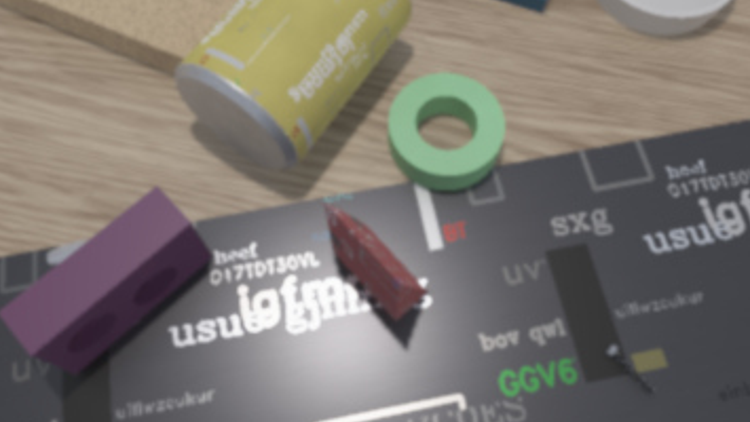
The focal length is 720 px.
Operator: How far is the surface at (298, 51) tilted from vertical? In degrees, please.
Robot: 61°.
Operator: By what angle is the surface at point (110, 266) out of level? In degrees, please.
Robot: 0°.
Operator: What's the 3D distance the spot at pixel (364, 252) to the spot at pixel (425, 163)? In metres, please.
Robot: 0.075 m.
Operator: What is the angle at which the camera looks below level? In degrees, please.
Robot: 69°.
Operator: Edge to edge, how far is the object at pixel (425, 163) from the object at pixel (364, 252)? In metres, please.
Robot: 0.034 m.
